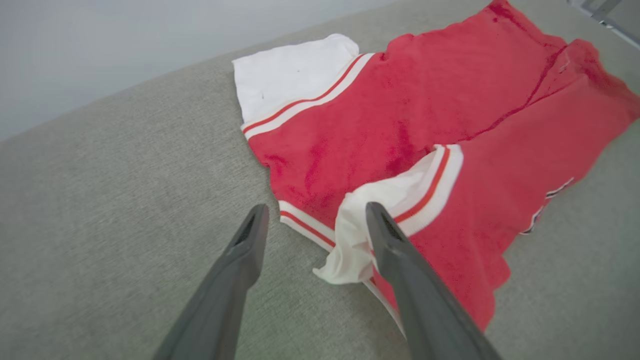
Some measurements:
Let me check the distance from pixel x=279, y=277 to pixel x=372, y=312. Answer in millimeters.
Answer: 72
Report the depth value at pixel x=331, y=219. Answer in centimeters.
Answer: 20.4
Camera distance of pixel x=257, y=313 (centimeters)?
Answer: 17.4
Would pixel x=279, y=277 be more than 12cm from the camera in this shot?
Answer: Yep
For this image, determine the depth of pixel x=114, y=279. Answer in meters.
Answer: 0.183
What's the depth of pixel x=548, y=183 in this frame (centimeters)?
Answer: 22.5
